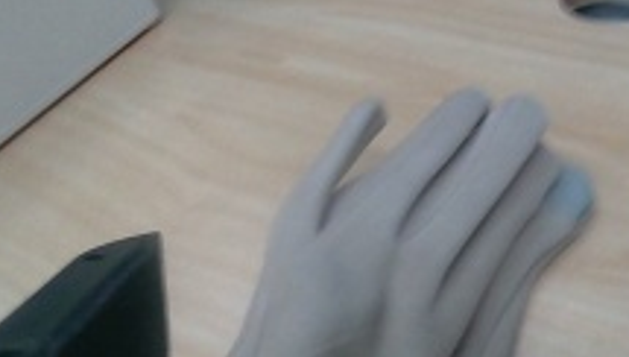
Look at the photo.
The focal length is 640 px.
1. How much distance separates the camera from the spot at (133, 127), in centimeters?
It's 33.2 centimeters away.
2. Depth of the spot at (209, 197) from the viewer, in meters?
Looks like 0.283 meters.
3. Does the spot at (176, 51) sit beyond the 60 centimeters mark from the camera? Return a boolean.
false
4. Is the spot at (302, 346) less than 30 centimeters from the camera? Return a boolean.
true
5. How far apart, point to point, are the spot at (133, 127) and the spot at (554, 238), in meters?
That's roughly 0.216 meters.
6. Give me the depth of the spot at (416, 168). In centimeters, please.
Close to 21.4 centimeters.
